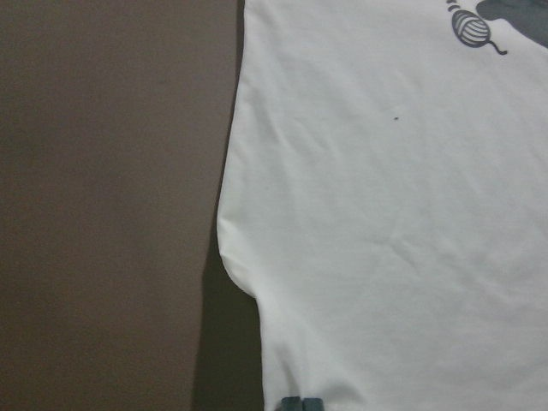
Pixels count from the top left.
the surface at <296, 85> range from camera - 233mm
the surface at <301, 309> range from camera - 199mm
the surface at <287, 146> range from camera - 221mm
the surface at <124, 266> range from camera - 187mm
